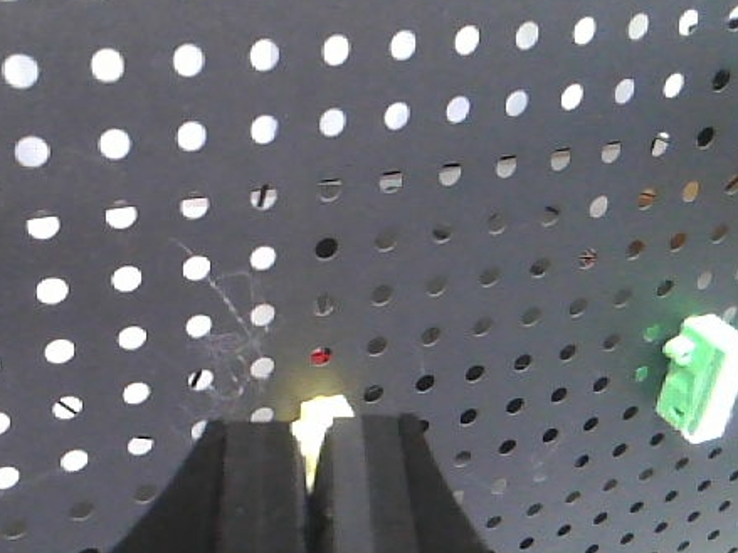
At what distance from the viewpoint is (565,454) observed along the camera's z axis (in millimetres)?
269

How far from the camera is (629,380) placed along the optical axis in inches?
10.41

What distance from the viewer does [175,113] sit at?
0.165 m

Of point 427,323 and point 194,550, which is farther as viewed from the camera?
point 427,323

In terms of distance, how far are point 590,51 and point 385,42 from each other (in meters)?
0.054

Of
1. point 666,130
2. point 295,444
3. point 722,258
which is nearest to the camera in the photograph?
point 295,444

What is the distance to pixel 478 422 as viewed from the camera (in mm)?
244

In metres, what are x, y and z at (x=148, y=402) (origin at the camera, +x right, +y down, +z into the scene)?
(-0.052, 0.030, 0.194)

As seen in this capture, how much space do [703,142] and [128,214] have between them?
155mm

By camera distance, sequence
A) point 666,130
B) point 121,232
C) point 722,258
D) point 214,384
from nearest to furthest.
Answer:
point 121,232
point 214,384
point 666,130
point 722,258

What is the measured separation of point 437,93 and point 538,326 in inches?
3.14

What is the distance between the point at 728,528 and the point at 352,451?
293 mm

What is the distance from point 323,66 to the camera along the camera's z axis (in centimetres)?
17.4

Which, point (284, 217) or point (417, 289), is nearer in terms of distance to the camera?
point (284, 217)

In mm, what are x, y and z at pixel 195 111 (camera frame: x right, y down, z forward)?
(-35, -34, 167)

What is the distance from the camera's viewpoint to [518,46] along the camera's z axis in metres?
0.191

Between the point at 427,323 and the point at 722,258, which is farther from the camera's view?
the point at 722,258

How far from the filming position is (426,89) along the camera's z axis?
0.611ft

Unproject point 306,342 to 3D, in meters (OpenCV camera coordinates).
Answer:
(-0.015, 0.016, 0.205)

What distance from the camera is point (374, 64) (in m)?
0.178

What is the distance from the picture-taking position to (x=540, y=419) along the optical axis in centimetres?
25.5

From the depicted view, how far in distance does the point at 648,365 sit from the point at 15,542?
18.8cm

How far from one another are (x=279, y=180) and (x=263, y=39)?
31mm
